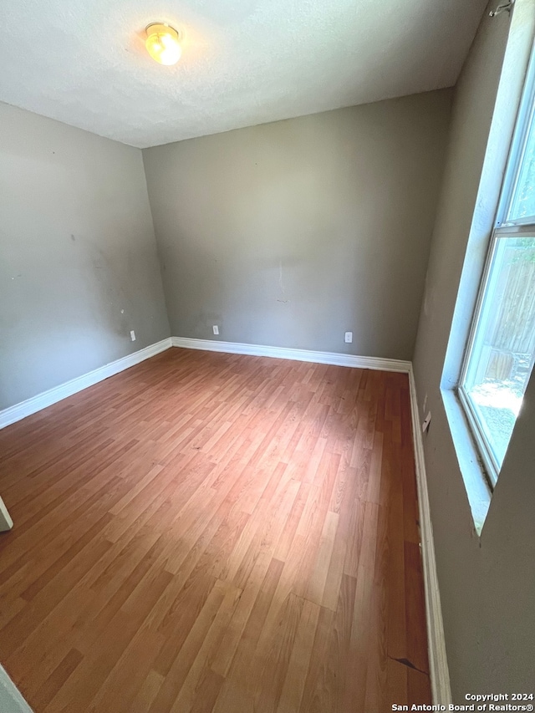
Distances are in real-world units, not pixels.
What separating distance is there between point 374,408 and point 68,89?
326cm

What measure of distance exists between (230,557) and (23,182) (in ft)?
10.3

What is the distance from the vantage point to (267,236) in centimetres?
305

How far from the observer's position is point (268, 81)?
1.96 m

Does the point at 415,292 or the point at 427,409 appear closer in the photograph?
the point at 427,409

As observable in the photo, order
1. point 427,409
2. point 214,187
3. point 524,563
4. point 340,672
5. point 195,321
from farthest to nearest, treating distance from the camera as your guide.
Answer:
point 195,321, point 214,187, point 427,409, point 340,672, point 524,563

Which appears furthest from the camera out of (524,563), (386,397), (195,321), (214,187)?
(195,321)

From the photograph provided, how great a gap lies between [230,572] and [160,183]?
377cm

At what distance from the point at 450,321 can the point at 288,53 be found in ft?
6.00

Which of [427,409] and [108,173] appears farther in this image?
[108,173]

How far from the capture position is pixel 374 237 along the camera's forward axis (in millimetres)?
2682

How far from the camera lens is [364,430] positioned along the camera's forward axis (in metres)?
2.11

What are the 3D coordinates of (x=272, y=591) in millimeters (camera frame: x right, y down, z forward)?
(22, 972, 1158)

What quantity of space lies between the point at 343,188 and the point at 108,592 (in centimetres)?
326

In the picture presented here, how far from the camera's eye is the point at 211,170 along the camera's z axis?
9.91ft

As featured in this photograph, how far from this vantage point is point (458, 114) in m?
1.83

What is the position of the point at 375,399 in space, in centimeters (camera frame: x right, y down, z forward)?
(97, 38, 251)

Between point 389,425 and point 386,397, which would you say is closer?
point 389,425

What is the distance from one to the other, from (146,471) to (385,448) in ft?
5.27

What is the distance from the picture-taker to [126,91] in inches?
78.6

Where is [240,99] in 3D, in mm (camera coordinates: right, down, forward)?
(-213, -2015, 2191)

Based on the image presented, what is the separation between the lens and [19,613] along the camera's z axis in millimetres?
1115

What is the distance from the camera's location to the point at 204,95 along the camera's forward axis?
212 centimetres
